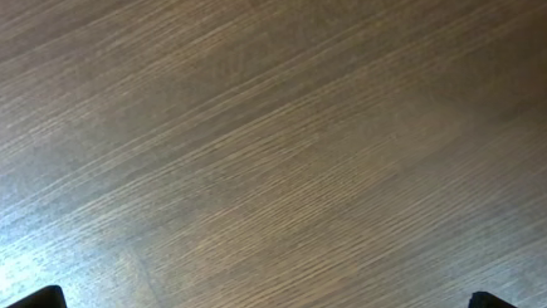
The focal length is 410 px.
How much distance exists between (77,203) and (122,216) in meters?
0.037

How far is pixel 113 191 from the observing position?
31.0 centimetres

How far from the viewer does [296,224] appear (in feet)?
1.004

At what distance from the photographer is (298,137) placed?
30.5 cm

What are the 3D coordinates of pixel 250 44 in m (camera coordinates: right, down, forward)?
(-0.017, -0.082, 0.306)

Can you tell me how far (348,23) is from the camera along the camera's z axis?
0.997 ft

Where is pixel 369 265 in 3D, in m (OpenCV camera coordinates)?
(0.072, 0.084, 0.305)

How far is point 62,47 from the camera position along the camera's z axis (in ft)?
1.016

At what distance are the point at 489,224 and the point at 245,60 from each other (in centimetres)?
21.9

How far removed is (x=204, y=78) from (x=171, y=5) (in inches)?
2.38

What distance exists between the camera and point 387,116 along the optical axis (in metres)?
0.303

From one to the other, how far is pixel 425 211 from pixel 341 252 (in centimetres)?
7.0

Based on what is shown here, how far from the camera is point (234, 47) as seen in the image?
1.005 ft

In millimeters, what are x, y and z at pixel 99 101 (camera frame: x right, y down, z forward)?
(-132, -40, 310)

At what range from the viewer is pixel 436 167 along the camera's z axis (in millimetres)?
303

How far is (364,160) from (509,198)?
11.2 centimetres

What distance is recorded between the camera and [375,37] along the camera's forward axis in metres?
0.303

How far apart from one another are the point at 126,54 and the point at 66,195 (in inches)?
4.62
